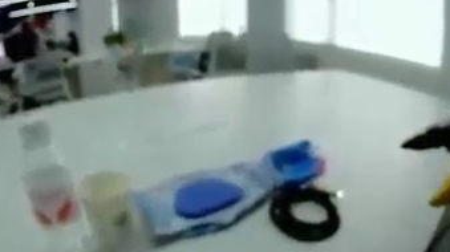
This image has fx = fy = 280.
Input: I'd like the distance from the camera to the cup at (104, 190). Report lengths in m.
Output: about 0.318 m
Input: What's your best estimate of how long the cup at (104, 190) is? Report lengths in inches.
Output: about 3.7 in
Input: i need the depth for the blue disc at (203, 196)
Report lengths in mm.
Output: about 417 mm
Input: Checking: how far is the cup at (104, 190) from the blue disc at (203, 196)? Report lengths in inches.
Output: about 6.2 in
